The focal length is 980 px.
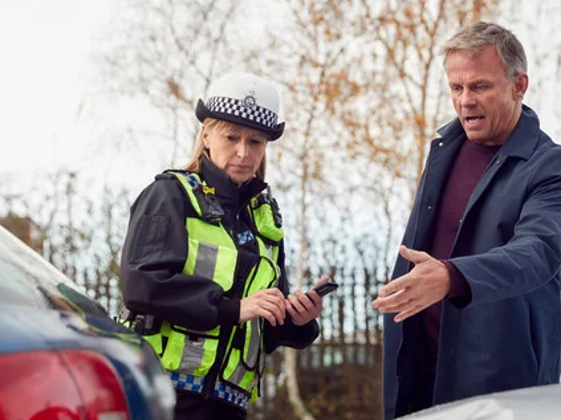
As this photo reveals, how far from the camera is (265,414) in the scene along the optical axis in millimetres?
10543

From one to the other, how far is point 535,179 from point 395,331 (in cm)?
69

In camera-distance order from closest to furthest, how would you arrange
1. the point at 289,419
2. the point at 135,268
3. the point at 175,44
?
the point at 135,268
the point at 289,419
the point at 175,44

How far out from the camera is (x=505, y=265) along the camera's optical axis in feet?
8.73

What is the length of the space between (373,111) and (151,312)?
26.1ft

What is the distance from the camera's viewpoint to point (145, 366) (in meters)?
1.79

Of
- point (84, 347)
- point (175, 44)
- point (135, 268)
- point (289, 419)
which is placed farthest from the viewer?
point (175, 44)

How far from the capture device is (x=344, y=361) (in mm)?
10502

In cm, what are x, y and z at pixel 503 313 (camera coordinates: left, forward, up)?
(-68, 298, -32)

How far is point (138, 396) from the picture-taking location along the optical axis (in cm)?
168

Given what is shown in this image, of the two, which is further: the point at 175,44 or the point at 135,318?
the point at 175,44

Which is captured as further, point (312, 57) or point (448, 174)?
point (312, 57)

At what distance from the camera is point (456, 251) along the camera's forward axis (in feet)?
10.2

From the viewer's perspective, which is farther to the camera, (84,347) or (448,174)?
(448,174)

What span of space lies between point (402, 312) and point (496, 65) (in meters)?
1.11

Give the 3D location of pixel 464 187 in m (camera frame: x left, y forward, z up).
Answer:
(-0.62, 3.28, 0.08)

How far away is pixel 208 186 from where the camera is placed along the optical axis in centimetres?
322

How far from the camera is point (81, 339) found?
5.28 feet

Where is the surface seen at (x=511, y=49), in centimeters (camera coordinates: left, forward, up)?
(-77, 327, 54)

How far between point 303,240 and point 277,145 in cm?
118

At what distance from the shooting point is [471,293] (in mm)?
2580

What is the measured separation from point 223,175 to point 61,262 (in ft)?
25.1

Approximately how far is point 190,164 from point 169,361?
719 millimetres
